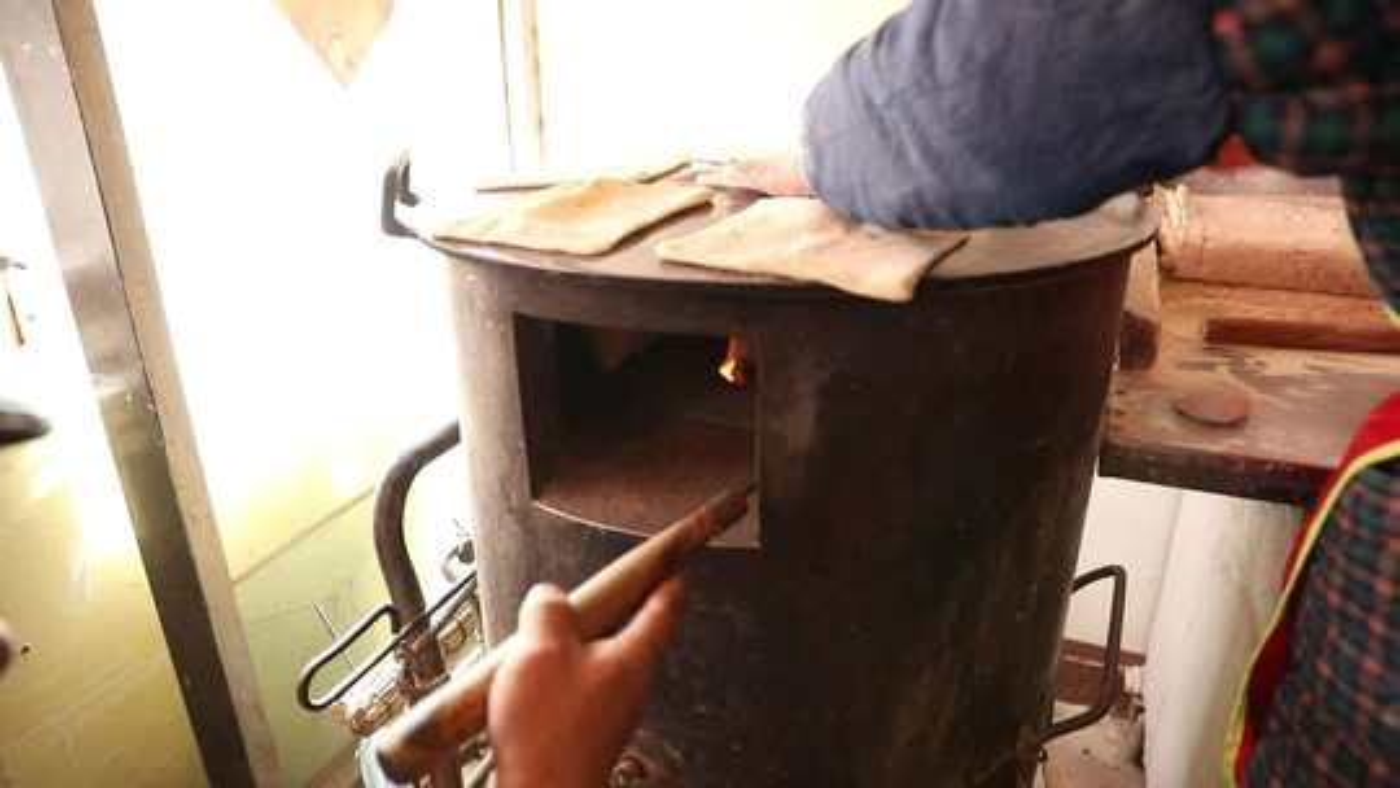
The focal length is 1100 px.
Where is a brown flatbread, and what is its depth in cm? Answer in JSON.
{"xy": [815, 250], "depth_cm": 70.5}
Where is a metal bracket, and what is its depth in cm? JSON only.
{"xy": [1108, 657], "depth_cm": 100.4}
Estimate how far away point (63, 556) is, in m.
1.08
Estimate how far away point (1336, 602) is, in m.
0.71
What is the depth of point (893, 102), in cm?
63.9
